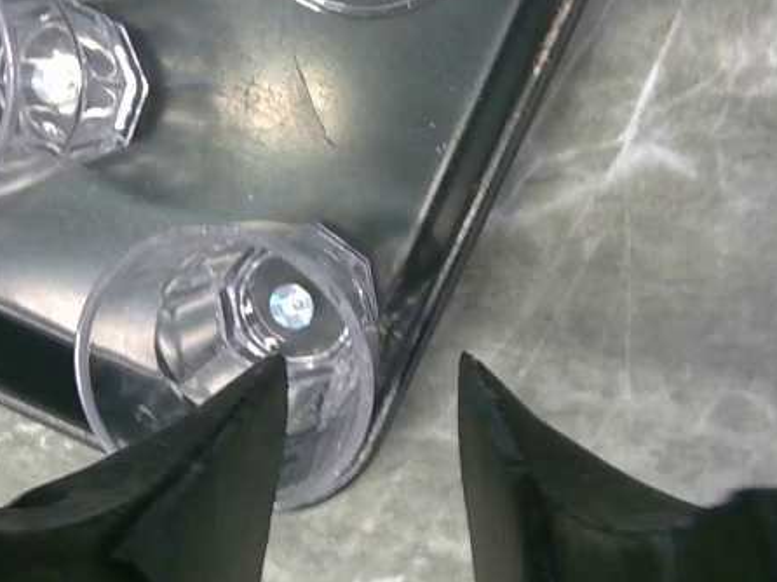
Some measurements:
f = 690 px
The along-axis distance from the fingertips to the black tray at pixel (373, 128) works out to 79 millimetres.
